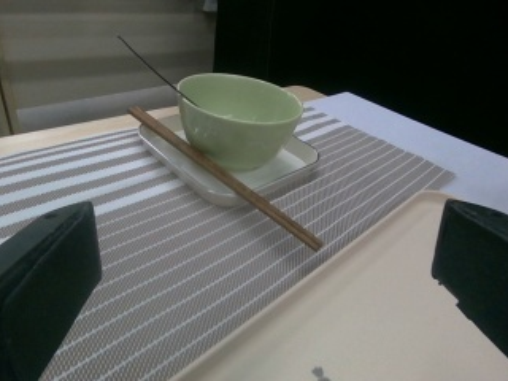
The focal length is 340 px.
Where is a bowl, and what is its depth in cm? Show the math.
Location: (240, 123)
Opposite edges: (181, 122), (297, 122)
Size in the image = 297 - 181 = 116 px
Physical size ~ 10.2 cm
Distance from the camera = focal length * physical size / size in the image = 340 * 10.2 / 116 = 29.9 cm
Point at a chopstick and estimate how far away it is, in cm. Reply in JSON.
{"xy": [305, 235], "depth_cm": 24.2}
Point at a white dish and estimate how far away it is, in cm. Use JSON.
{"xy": [294, 154], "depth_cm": 38.0}
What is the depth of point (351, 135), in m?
0.458
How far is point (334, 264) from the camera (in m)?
0.240
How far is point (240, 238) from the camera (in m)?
0.264
